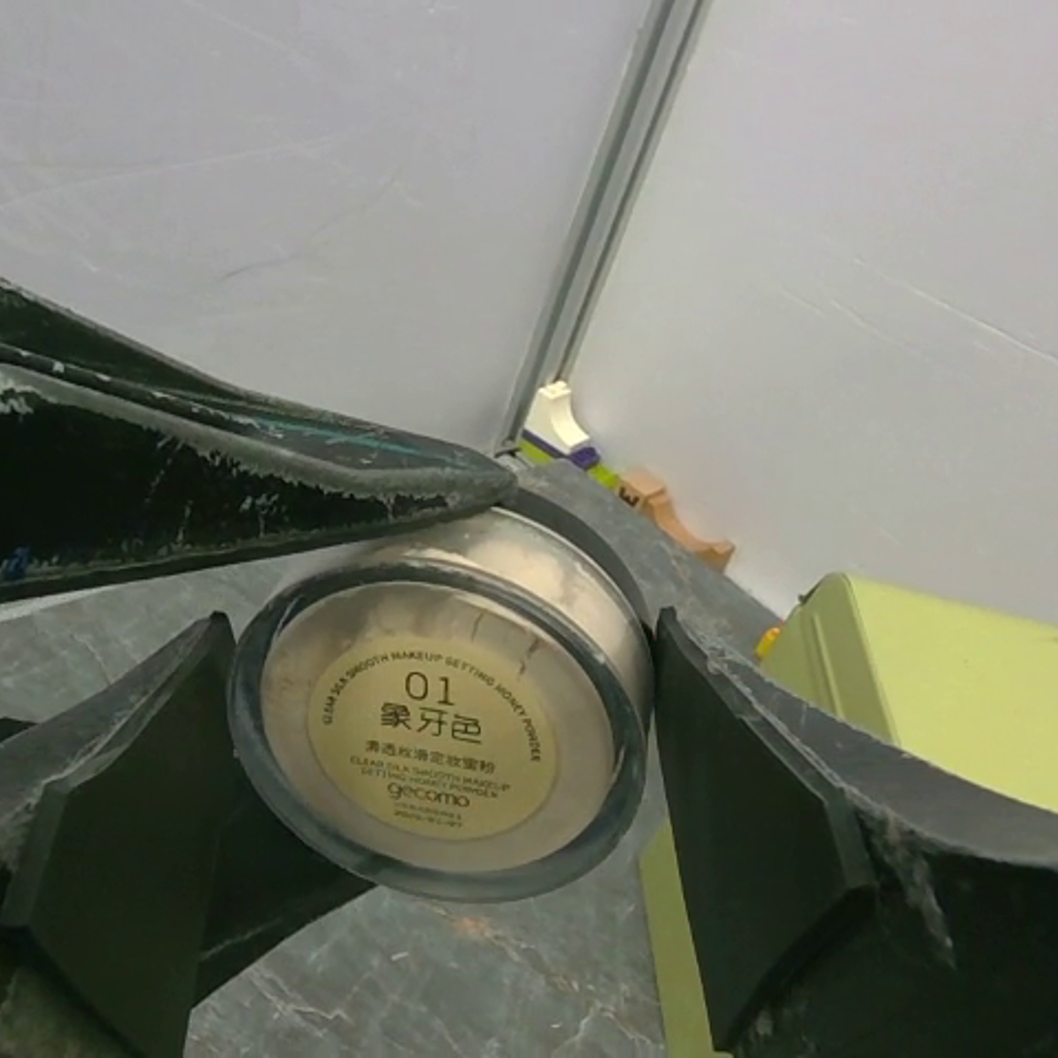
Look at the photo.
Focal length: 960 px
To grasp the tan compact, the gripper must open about 6.1 centimeters.
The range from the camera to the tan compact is 12.9 centimeters.
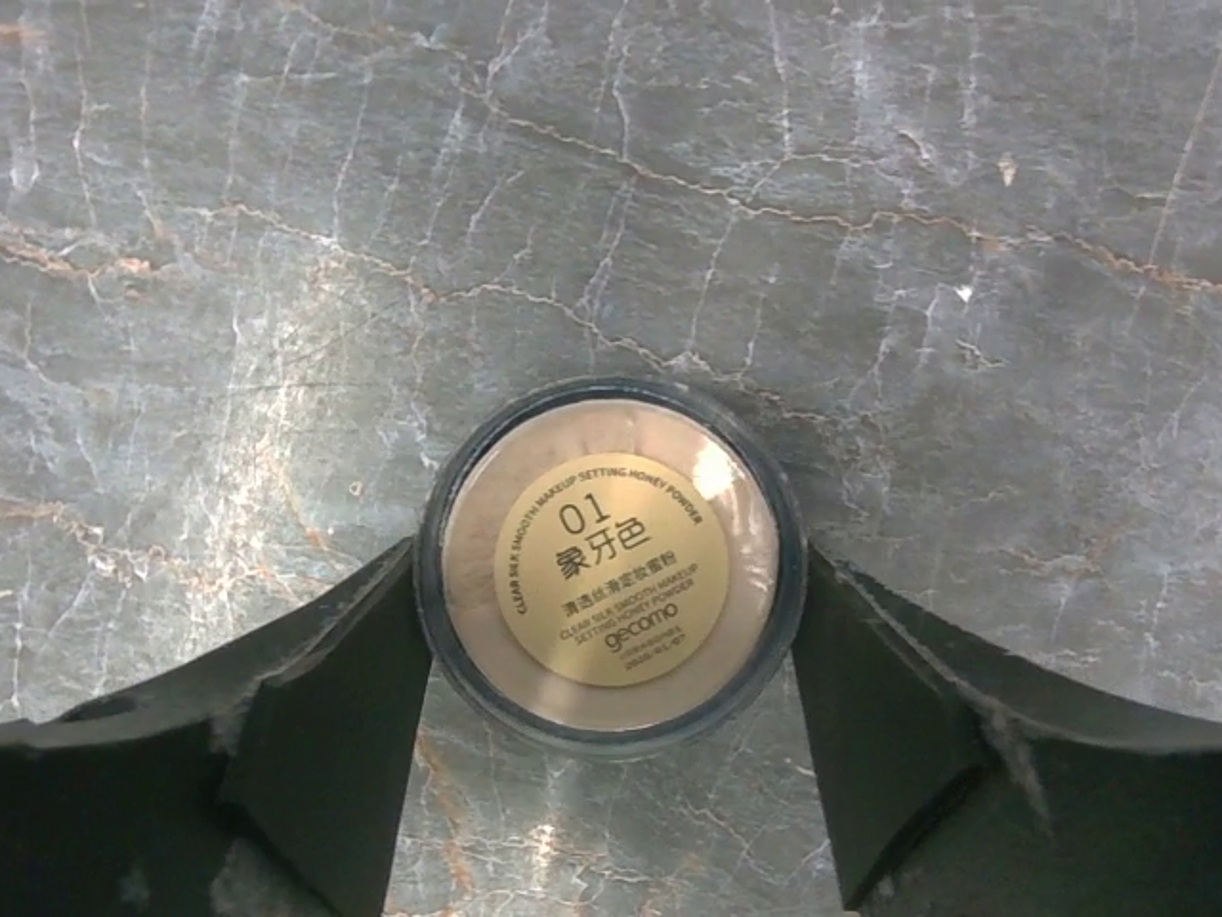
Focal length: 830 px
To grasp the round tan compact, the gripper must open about 5.9 centimeters.
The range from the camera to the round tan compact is 11.9 centimeters.
